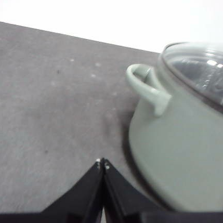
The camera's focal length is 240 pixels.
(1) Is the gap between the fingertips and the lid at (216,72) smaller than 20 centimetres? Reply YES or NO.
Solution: NO
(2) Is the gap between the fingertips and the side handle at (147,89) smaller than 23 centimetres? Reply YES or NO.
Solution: YES
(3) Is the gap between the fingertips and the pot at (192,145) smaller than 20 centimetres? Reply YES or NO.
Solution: YES
